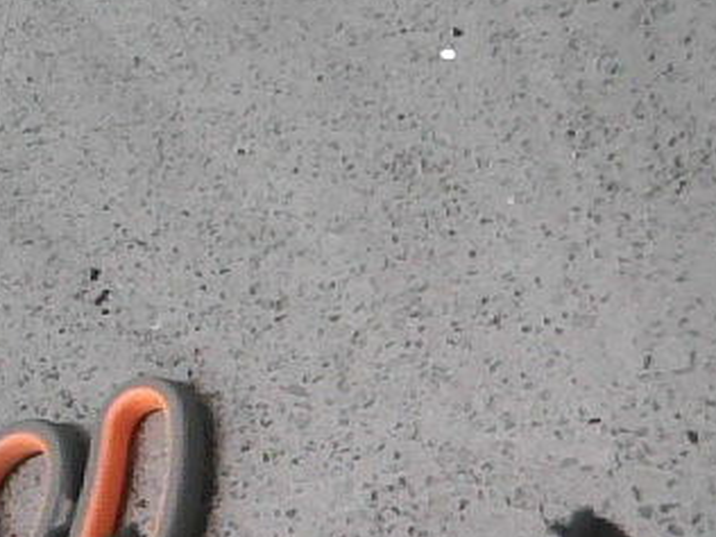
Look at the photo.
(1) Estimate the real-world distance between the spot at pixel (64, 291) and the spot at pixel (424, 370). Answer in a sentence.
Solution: It comes to 13.5 cm.
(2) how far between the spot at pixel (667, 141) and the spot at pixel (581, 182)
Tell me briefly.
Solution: About 2.3 cm, straight-line.
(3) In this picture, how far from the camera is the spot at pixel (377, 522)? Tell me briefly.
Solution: Somewhere near 25.8 cm.
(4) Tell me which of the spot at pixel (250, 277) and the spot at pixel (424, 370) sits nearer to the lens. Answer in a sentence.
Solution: The spot at pixel (424, 370) is the nearer one.
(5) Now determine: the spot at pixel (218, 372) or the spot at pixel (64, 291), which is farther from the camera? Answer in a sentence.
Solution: The spot at pixel (64, 291) is further.
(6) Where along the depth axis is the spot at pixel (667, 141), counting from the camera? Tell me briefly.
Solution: Approximately 28.2 cm.
